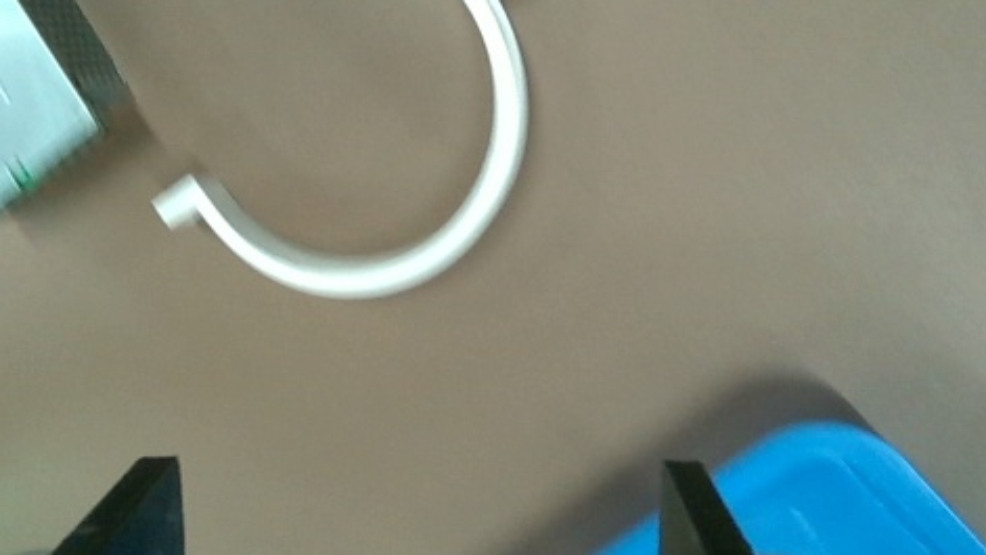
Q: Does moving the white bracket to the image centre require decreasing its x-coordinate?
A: no
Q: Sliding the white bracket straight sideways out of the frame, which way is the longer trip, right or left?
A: right
